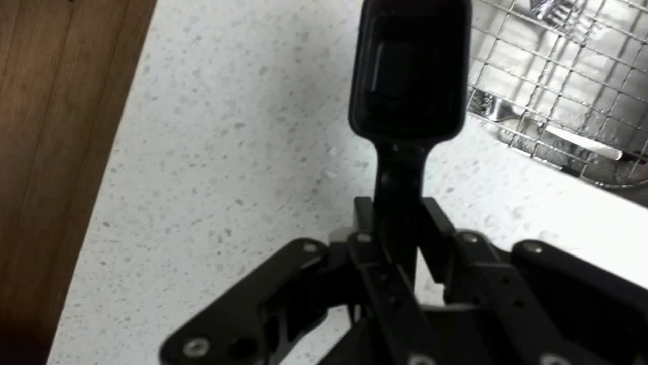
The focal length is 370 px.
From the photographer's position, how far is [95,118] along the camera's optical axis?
3.651ft

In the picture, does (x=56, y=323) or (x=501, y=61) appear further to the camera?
(x=56, y=323)

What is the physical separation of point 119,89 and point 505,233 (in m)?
1.19

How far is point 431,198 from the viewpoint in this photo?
0.16 m

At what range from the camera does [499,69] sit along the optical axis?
39.7 cm

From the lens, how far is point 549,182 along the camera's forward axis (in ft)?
0.62

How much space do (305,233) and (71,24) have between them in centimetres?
123.3

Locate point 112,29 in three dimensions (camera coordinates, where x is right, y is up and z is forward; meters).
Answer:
(-0.616, 0.443, 1.068)

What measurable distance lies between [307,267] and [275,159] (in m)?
0.09

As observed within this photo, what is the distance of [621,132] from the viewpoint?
0.41 m

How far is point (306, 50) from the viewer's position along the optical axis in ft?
0.58

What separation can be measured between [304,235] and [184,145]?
0.08m

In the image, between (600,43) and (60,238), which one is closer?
(600,43)

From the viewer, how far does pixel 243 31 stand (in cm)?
17.6

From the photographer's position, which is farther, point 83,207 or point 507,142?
point 83,207

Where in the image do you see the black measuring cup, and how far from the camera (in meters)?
(409, 76), 0.144 meters

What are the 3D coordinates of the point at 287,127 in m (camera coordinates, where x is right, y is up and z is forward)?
(-0.019, 0.028, 0.184)

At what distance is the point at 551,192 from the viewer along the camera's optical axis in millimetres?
190
